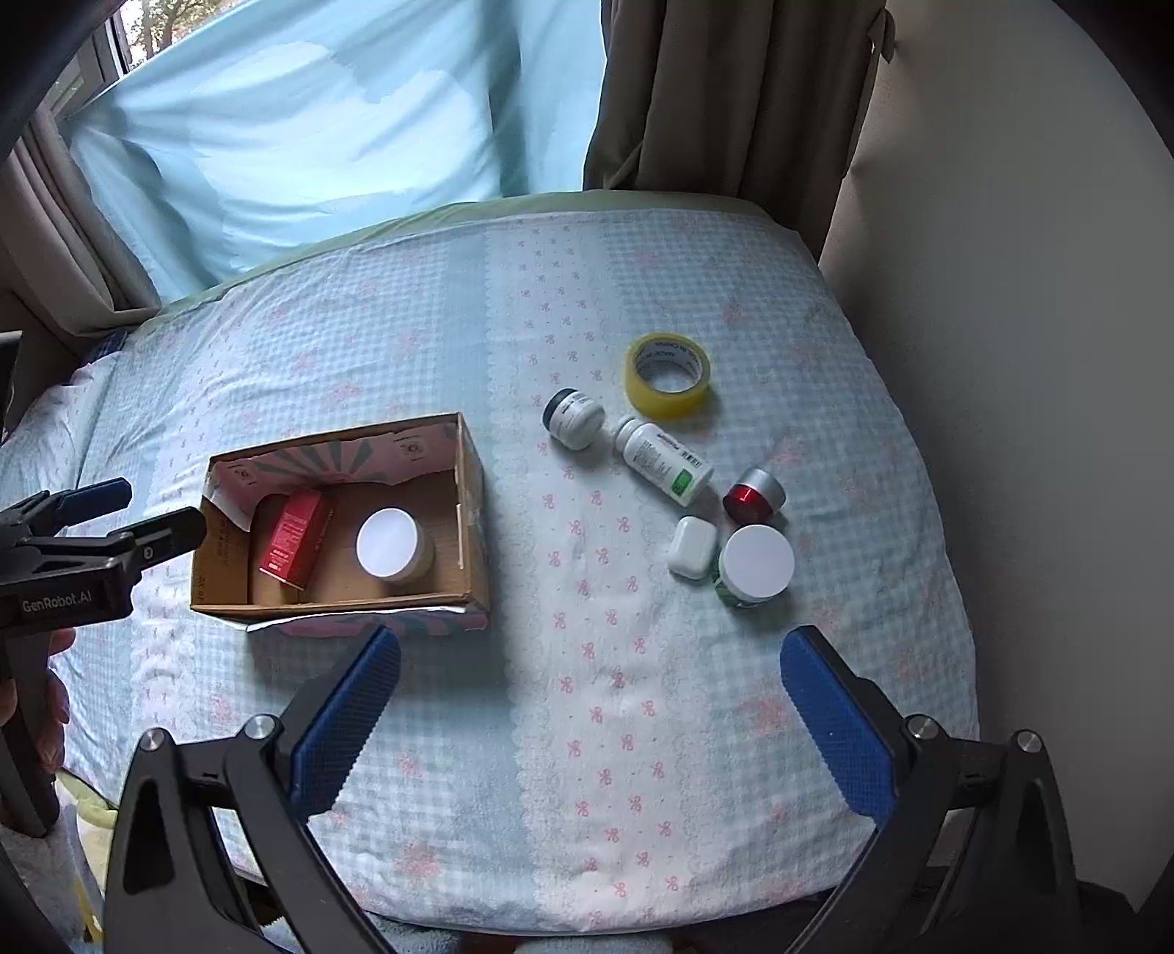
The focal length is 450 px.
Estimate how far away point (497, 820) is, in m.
0.331
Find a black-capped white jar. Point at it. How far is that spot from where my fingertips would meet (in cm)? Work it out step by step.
Where the fingertips would meet: pixel (591, 625), depth ~ 12.9 cm
Black-capped white jar: pixel (574, 417), depth ~ 43.9 cm
Forward = object depth - fingertip depth = 43.9 - 12.9 = 31.0 cm
Right of the fingertips ~ -1.4 cm
Down from the fingertips ~ -12.0 cm
Distance = sqrt(forward**2 + right**2 + down**2) = sqrt(31.0**2 + (-1.4)**2 + (-12.0)**2) = 33.3 cm
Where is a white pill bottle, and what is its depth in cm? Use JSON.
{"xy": [665, 459], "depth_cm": 42.7}
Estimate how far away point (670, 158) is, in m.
0.633
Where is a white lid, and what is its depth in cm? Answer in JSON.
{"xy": [756, 567], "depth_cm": 37.5}
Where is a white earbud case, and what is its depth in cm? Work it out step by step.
Pixel: (692, 547)
Edge pixels: (682, 577), (704, 520)
Apparent size = sqrt((704 - 682)**2 + (577 - 520)**2) = 61 px
Real size ~ 6.0 cm
Depth = focal length * real size / apparent size = 450 * 6.0 / 61 = 44.3 cm
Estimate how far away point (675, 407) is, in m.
0.472
